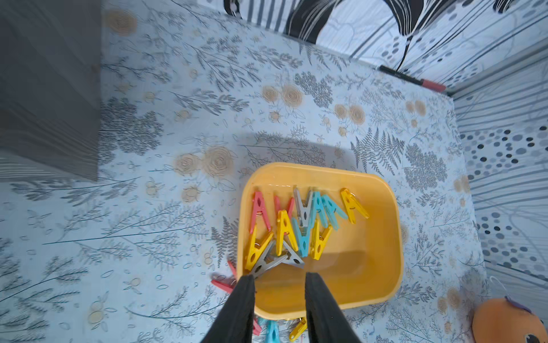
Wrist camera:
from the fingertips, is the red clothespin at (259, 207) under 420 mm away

yes

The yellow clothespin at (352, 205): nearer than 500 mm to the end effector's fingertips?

yes

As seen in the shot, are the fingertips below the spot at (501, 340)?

no

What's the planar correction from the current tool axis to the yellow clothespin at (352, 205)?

right 133 mm, down 110 mm

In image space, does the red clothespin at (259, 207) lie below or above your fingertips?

above

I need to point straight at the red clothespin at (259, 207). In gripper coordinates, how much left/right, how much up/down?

left 22 mm, down 76 mm

